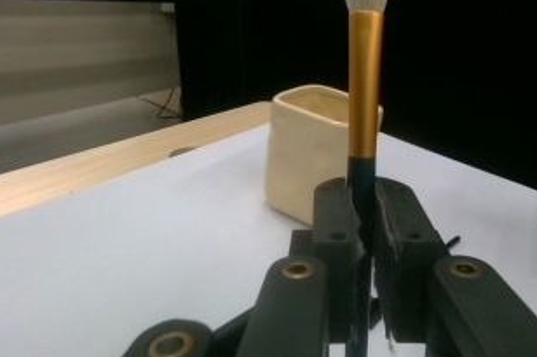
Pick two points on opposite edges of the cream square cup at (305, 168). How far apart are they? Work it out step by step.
True size ~ 13.2 cm
Endpoints: (302, 221), (311, 86)
Size in pixels = sqrt((311 - 302)**2 + (221 - 86)**2) = 135 px
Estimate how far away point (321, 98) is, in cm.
37.7
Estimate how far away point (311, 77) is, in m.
1.199
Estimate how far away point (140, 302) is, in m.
0.256
